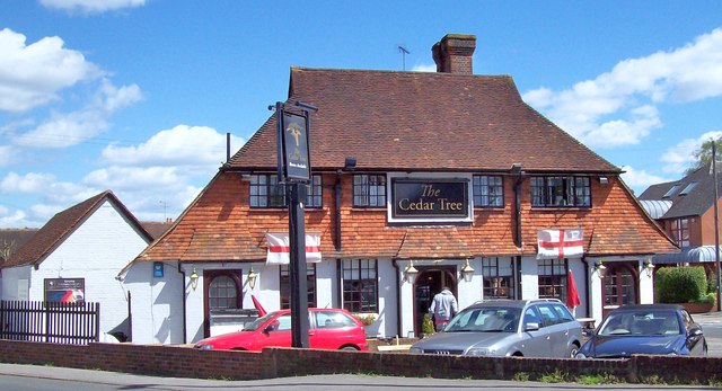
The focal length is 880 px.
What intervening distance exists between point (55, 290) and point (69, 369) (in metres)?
17.2

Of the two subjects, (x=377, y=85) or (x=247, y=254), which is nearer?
(x=247, y=254)

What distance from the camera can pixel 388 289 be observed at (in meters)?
26.5

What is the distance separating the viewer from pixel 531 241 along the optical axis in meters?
27.7

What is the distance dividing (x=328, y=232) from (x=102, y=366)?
937cm

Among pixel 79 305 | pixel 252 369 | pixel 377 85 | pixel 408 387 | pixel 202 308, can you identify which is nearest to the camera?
pixel 408 387

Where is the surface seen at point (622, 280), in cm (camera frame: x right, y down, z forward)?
(846, 274, 2858)

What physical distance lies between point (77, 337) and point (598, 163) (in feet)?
56.4

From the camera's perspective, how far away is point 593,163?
28.7 meters

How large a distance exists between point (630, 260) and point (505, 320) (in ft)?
45.6

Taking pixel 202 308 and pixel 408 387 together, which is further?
pixel 202 308

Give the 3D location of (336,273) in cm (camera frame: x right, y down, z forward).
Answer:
(-72, 232, 2630)

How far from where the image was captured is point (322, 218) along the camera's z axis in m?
26.5

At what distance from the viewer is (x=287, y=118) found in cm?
1588

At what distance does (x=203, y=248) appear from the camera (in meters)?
25.3

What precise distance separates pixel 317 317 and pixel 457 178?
9.74m

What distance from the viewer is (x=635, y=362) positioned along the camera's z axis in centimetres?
1210

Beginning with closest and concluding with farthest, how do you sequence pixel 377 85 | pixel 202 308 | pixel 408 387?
1. pixel 408 387
2. pixel 202 308
3. pixel 377 85

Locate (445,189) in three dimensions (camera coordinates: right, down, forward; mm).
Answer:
(2614, -175, 27438)

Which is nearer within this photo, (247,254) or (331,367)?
(331,367)

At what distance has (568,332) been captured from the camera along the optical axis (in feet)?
55.5

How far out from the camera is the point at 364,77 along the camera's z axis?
30.2m

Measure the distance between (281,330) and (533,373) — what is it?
750cm
